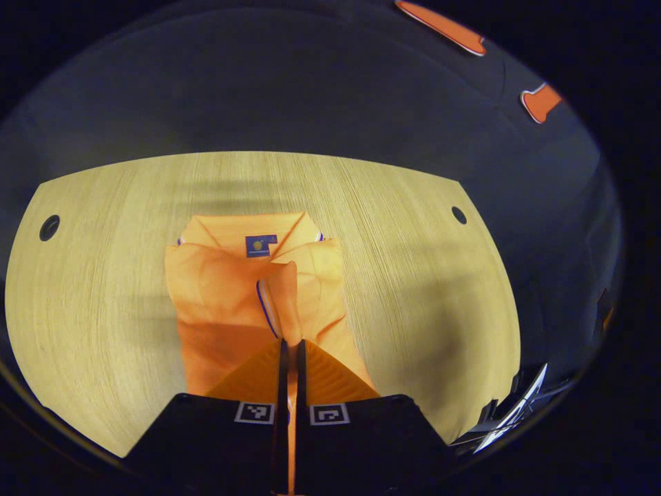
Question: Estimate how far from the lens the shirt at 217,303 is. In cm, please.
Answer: 19.3

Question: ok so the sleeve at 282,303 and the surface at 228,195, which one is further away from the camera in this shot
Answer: surface at 228,195

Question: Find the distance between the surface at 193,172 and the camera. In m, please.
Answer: 0.296

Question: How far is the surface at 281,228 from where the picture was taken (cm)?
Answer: 27.4

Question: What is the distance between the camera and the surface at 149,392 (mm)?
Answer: 128

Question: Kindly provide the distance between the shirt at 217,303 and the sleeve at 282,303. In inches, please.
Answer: 3.4

